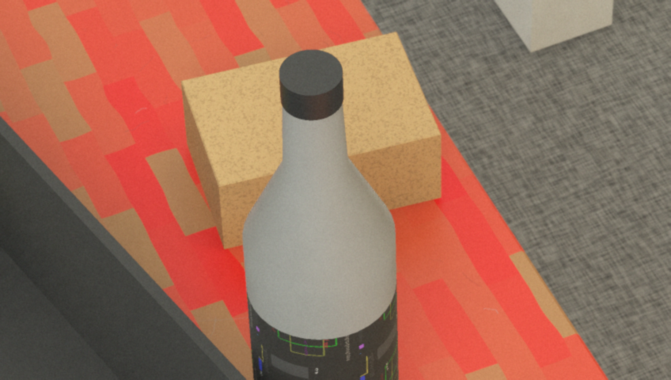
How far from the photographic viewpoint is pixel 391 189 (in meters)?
1.70

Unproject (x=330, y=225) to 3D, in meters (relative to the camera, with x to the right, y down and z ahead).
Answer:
(-0.002, 0.017, 1.420)

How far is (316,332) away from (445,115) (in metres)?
1.50

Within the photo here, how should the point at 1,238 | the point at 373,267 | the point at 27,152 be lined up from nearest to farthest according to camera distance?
the point at 373,267
the point at 27,152
the point at 1,238

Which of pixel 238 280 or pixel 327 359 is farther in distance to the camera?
pixel 238 280

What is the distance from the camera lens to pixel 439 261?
66.51 inches

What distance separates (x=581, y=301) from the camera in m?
2.78

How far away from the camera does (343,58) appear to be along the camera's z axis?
1722 millimetres

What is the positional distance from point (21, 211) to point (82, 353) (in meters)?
0.09

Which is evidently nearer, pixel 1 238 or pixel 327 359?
pixel 327 359

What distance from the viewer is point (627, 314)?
2.77 m

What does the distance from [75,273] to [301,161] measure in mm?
252

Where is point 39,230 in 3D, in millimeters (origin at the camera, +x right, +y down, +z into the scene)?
(-164, 23, 1626)

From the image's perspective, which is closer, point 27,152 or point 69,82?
point 27,152

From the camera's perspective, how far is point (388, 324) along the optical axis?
1.48 meters

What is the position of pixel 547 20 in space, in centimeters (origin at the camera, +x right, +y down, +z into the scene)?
(21.4, -17.1, 297.2)

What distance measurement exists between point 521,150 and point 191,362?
1424 mm

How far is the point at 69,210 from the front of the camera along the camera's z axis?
5.139 ft

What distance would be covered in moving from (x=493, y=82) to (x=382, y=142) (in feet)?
4.29

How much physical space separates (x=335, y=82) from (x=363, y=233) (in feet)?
0.31

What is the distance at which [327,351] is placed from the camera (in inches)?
57.81

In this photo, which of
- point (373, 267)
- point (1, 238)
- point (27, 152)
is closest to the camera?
point (373, 267)

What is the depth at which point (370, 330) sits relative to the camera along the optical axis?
4.822 feet
